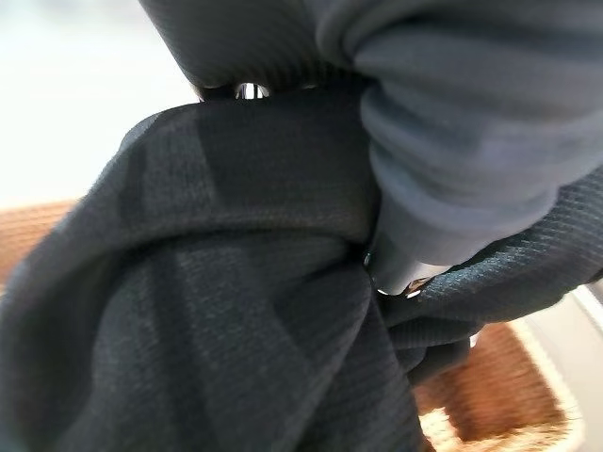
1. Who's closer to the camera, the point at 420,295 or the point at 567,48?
point at 567,48
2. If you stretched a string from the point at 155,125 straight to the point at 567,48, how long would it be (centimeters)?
7.2
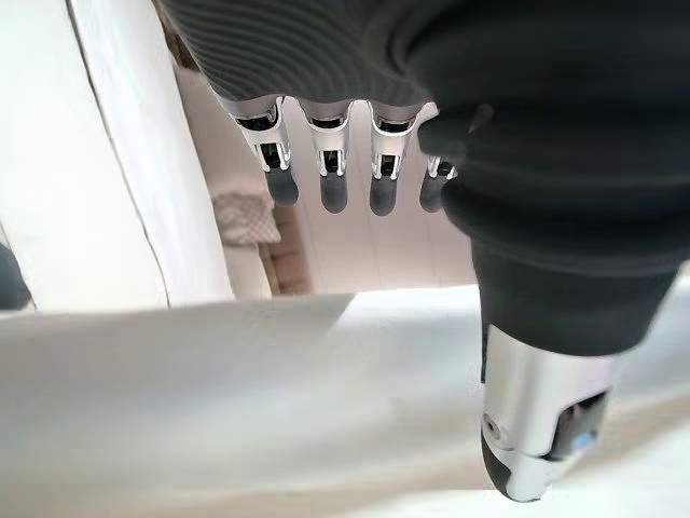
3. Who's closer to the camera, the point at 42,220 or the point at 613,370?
point at 613,370
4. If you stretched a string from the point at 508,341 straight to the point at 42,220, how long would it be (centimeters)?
72.5
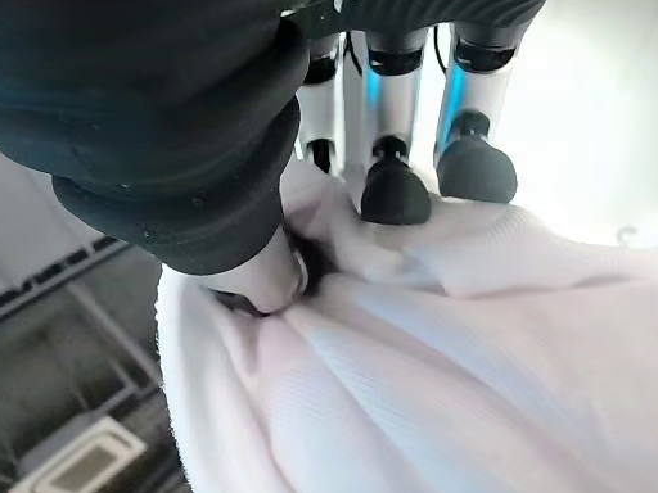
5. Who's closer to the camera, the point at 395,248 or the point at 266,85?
point at 266,85
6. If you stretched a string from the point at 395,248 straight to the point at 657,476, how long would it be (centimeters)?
7.3
